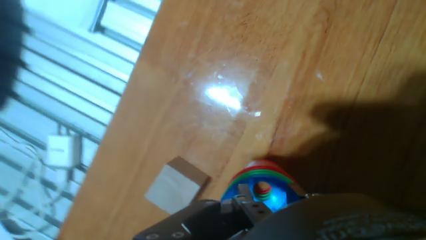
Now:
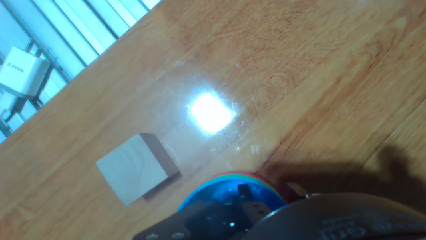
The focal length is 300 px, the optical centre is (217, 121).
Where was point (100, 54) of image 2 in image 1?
[112, 111]
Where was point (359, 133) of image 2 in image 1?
[337, 90]
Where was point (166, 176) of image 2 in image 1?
[199, 186]
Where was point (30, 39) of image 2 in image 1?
[57, 122]
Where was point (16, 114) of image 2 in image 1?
[72, 182]
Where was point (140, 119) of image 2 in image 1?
[163, 149]
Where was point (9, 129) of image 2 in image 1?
[71, 194]
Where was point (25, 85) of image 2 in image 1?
[69, 159]
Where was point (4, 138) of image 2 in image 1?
[71, 202]
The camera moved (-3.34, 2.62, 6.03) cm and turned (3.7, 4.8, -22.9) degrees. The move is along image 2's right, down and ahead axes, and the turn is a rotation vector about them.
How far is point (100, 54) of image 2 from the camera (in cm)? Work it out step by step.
Match in image 1: (112, 111)
Lens distortion: small
With the camera's turn undone = (112, 111) rotated by (-3.7, -4.8, 22.9) degrees = (93, 84)
Disparity in y = 84 − 54 = 30 px
Pixels from centre = 84 − 121 = -37 px
Depth = (focal length × move down − pixels from centre × move ahead) / disparity = (300 × 2.62 − (-37) × 6.03) / 30 = (786 − (-223.11)) / 30 = 1009.11 / 30 = 33.6 cm
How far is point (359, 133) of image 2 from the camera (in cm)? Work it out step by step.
Match in image 1: (337, 90)
Lens distortion: small
With the camera's turn undone = (337, 90) rotated by (-3.7, -4.8, 22.9) degrees = (308, 152)
Disparity in x = 308 − 359 = -51 px
Pixels from centre = 308 − 217 = 91 px
Depth = (focal length × move right − pixels from centre × move ahead) / disparity = (300 × (-3.34) − 91 × 6.03) / (-51) = (-1002 − 548.73) / (-51) = -1550.73 / (-51) = 30.4 cm
